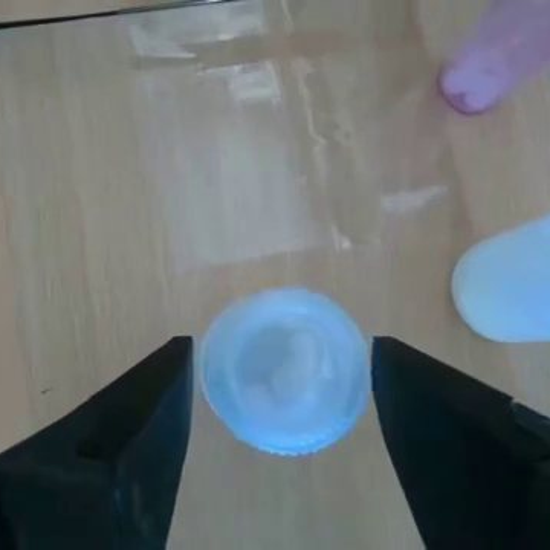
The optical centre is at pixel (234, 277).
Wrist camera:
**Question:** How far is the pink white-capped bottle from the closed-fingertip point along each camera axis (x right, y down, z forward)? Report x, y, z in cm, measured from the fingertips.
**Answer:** (6.8, -8.3, 2.0)

